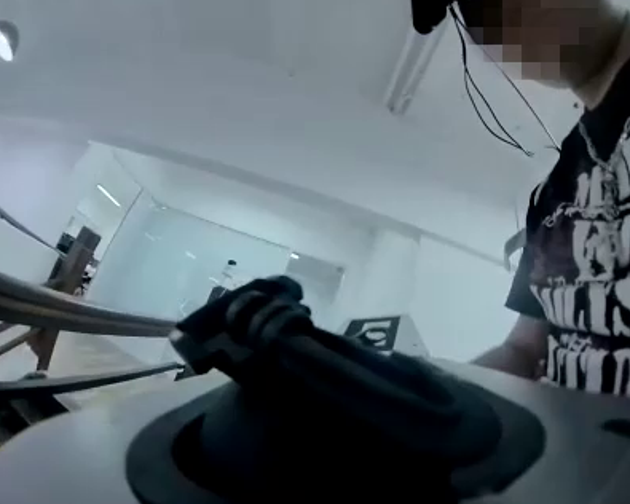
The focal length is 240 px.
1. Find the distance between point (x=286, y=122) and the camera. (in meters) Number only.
2.18
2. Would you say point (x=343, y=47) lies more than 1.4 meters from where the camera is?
Yep
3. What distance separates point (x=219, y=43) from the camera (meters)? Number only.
2.26
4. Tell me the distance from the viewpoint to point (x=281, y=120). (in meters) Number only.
2.18
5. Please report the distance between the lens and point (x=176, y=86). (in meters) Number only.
2.23
